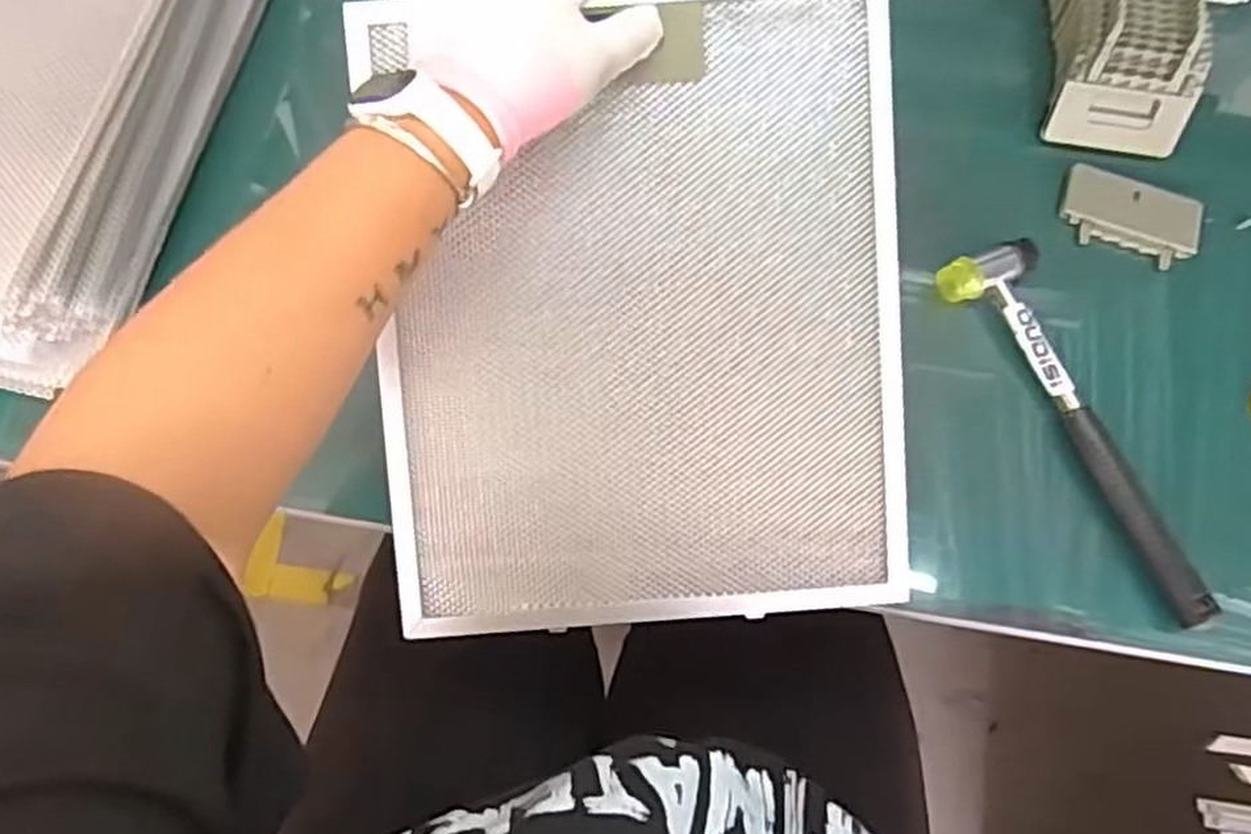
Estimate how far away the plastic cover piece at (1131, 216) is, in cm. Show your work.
Edge pixels: (1061, 198), (1200, 242)
True span: about 9.6 cm
Span in the image = sqrt((1200 - 1061)^2 + (242 - 198)^2) = 146 px
Focal length: about 850 px
Distance from the camera = focal length * true span / span in the image = 850 * 9.6 / 146 = 55.9 cm
